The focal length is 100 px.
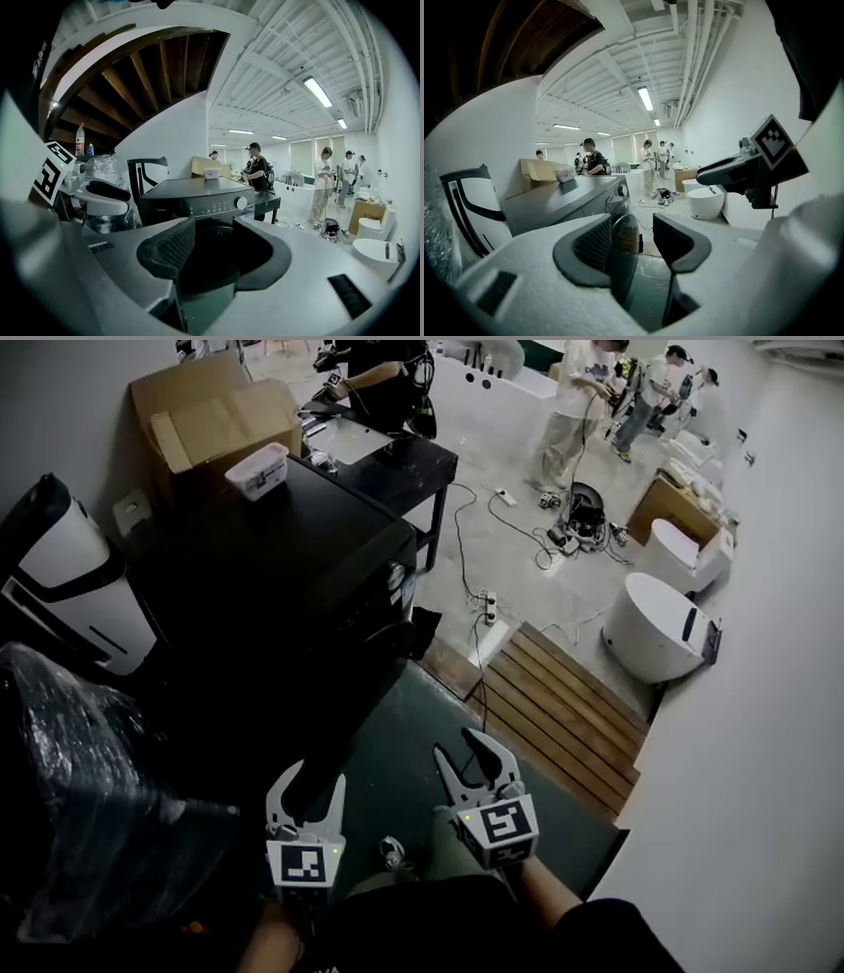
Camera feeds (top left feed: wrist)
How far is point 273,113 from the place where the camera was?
107.12 inches

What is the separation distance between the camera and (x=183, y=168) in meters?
1.79

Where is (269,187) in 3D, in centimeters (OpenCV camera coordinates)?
(101.9, 32.6, 161.4)

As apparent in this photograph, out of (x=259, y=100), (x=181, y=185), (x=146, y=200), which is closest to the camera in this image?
(x=146, y=200)

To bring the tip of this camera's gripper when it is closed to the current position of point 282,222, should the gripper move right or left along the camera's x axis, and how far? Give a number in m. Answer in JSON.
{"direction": "right", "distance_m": 1.543}

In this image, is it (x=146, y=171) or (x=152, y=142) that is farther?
(x=152, y=142)

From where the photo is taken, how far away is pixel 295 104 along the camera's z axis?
1.97m

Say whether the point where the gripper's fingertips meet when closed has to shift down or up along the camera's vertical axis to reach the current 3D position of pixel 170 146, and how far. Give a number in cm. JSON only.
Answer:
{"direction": "up", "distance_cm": 45.4}

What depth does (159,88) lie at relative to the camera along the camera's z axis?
1090 millimetres

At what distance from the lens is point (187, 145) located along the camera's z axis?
178.1 cm

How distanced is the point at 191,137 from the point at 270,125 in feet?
11.59

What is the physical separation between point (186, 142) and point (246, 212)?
5.280 feet

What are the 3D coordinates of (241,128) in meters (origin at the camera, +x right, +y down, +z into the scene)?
(1.319, -1.821, 4.237)

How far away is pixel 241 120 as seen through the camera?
337.4 cm

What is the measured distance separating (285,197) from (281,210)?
64.8 centimetres

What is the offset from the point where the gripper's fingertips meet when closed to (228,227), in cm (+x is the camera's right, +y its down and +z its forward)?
(8.3, 22.6, 32.6)

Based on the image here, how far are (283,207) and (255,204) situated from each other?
2343 millimetres

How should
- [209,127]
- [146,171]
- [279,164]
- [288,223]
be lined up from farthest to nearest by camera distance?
[279,164] → [209,127] → [288,223] → [146,171]

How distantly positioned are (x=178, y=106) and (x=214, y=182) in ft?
5.53

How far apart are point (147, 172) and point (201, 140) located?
1.13 metres

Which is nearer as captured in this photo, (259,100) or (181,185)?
(181,185)

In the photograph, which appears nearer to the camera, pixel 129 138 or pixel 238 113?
pixel 129 138

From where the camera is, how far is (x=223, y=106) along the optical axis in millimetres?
2529

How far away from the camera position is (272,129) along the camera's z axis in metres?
4.06

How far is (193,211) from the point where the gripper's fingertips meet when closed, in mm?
353

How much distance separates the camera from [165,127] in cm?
161.0

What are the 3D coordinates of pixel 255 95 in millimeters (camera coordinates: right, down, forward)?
(1038, -1758, 1945)
